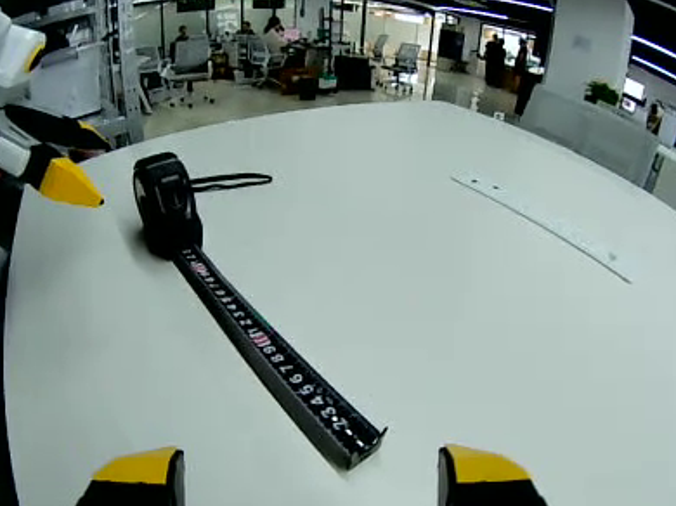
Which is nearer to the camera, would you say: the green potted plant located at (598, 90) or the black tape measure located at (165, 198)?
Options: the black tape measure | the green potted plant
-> the black tape measure
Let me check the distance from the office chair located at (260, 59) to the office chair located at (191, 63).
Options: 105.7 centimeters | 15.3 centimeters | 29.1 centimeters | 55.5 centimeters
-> 105.7 centimeters
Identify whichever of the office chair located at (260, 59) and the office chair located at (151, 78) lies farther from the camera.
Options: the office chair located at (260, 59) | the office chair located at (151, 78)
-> the office chair located at (260, 59)
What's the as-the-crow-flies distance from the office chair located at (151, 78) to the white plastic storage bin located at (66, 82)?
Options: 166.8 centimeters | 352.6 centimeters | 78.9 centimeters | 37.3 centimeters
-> 352.6 centimeters
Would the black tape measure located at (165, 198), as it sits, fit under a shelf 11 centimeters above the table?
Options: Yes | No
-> Yes
